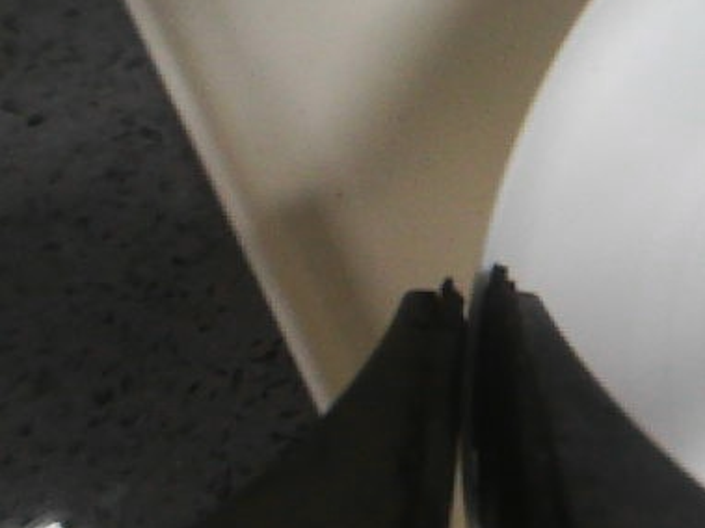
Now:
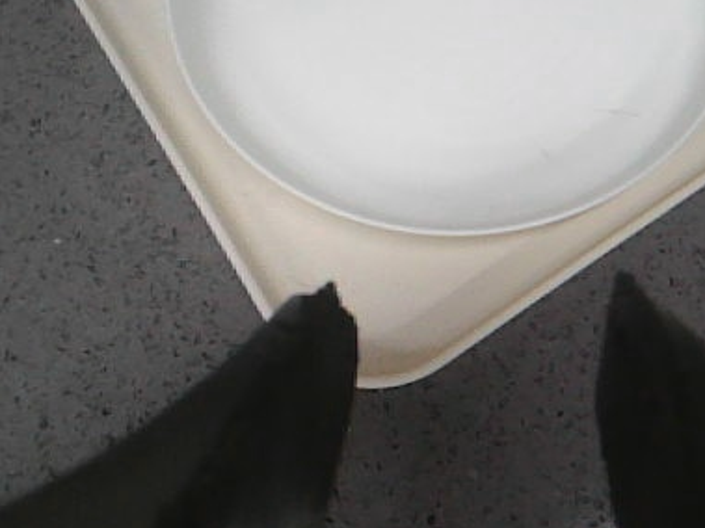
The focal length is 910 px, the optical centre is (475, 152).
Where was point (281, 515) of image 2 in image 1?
on the gripper
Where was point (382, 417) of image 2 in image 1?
out of view
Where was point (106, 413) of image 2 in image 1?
out of view
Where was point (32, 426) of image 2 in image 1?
out of view
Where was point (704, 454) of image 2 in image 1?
on the gripper
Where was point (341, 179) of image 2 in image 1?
out of view
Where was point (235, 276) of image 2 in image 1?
out of view
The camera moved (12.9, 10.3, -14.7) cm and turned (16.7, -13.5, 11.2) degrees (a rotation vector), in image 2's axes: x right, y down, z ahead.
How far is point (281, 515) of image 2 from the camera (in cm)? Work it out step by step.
In image 1: it moves with the camera, so can't triangulate
Estimated depth ≈ 9.5 cm
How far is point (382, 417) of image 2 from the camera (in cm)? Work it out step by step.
In image 1: out of view, so can't triangulate
Estimated depth ≈ 25.7 cm
